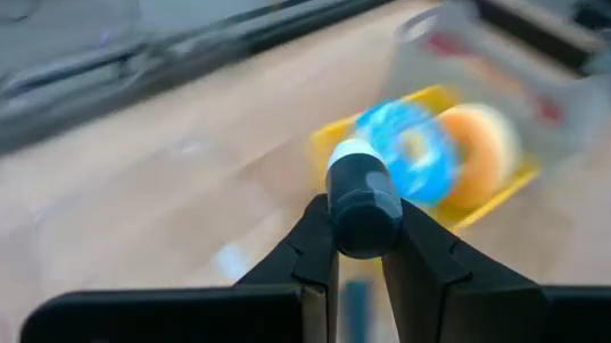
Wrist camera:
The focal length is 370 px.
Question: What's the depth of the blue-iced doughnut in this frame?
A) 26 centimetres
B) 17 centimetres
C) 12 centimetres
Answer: A

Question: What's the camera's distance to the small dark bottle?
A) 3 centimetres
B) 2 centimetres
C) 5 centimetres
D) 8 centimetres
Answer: D

